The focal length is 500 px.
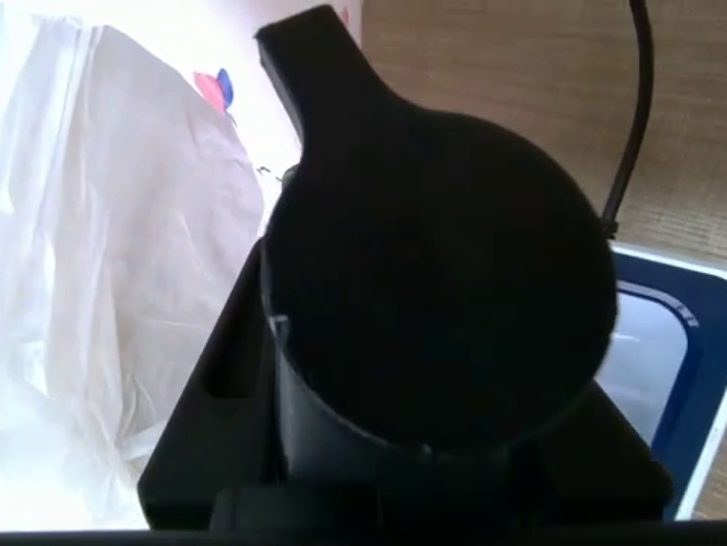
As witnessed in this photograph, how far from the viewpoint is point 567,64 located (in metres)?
0.231

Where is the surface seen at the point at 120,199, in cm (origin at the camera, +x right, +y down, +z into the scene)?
(-16.5, -5.0, 32.1)

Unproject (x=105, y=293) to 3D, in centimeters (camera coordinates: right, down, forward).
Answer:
(-17.9, 1.4, 32.8)

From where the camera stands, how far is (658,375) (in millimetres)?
148

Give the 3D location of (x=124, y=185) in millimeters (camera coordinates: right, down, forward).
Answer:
(-160, -59, 319)

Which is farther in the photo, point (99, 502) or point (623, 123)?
point (99, 502)

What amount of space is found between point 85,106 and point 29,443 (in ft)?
0.668

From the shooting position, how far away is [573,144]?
8.93 inches

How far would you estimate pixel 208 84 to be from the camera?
0.201m

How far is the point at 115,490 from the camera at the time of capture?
0.981 feet

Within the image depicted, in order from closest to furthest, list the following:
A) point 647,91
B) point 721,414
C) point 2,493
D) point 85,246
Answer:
point 721,414 < point 647,91 < point 2,493 < point 85,246

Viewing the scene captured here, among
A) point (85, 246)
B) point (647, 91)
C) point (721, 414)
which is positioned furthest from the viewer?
point (85, 246)

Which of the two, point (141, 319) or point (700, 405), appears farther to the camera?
point (141, 319)

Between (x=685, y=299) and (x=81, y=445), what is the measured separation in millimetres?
320

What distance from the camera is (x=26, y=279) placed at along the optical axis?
279 mm

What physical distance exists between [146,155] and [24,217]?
8.3cm

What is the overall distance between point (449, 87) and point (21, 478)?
12.63 inches

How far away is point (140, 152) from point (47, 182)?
6.0cm

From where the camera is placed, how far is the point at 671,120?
211 mm

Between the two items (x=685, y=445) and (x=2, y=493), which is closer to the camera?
(x=685, y=445)

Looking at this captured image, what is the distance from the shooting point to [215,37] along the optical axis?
0.591 ft

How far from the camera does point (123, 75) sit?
0.295 m

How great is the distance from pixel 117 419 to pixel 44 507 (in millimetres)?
62
